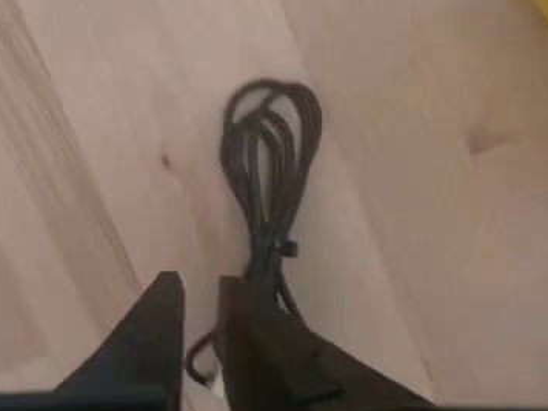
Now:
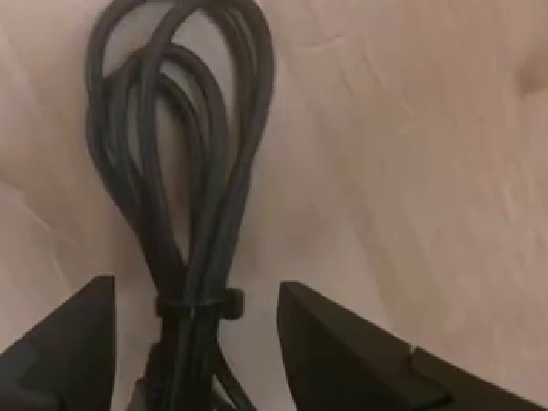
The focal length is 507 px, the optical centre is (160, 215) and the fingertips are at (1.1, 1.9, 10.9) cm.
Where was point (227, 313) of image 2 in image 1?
[287, 253]
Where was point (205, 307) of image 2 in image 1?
[275, 248]
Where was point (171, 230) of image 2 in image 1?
[261, 205]
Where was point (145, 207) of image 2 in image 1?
[248, 194]
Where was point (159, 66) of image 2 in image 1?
[261, 121]
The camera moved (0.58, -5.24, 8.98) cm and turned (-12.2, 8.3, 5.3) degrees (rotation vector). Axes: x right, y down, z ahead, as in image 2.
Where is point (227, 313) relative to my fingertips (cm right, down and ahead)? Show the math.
Match in image 1: (287, 253)
Lens distortion: small
With the camera's turn undone = (287, 253) rotated by (12.2, -8.3, -5.3) degrees = (210, 137)
Parallax in y = 137 - 313 = -176 px
Pixels from centre = 137 - 215 = -78 px
Depth = (focal length * move down - pixels from centre * move ahead) / parallax = (507 * (-5.24) - (-78) * 8.98) / (-176) = (-2656.68 - (-700.44)) / (-176) = -1956.24 / (-176) = 11.1 cm
Right of the camera = (x - centre x) * depth / focal length = (227 - 160) * 11.1 / 507 = 1.5 cm
Down from the camera = (y - centre y) * depth / focal length = (313 - 215) * 11.1 / 507 = 2.1 cm
From the fingertips = (right, down, depth) - fingertips = (1.5, 2.1, 11.1) - (1.1, 1.9, 10.9) = (0.4, 0.2, 0.2) cm
If I closed now, would that point be between the fingertips? yes
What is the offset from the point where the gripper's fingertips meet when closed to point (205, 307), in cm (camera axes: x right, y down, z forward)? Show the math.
Match in image 1: (275, 248)
Lens distortion: small
With the camera's turn undone = (275, 248) rotated by (12.2, -8.3, -5.3) degrees = (198, 133)
Parallax in y = 133 - 307 = -174 px
Pixels from centre = 133 - 215 = -82 px
Depth = (focal length * move down - pixels from centre * move ahead) / parallax = (507 * (-5.24) - (-82) * 8.98) / (-174) = (-2656.68 - (-736.36)) / (-174) = -1920.32 / (-174) = 11.0 cm
Right of the camera = (x - centre x) * depth / focal length = (205 - 160) * 11.0 / 507 = 1.0 cm
Down from the camera = (y - centre y) * depth / focal length = (307 - 215) * 11.0 / 507 = 2.0 cm
From the fingertips = (right, down, depth) - fingertips = (1.0, 2.0, 11.0) - (1.1, 1.9, 10.9) = (-0.1, 0.1, 0.1) cm
If I closed now, would that point be between the fingertips? yes
